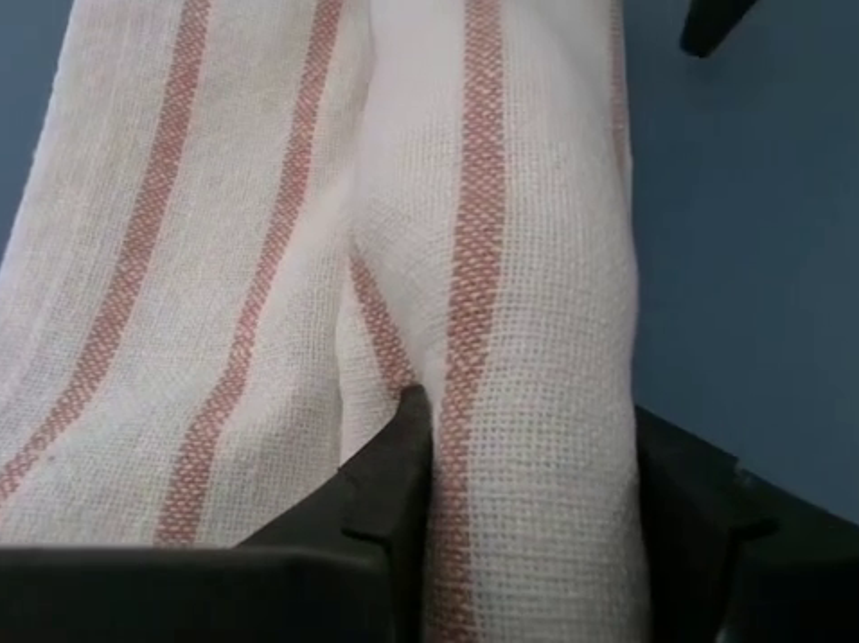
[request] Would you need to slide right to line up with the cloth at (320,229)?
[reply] No
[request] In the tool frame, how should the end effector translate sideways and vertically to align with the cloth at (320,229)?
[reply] Left: 1.7 in; up: 1.2 in
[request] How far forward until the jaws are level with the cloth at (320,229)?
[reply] 1.8 in
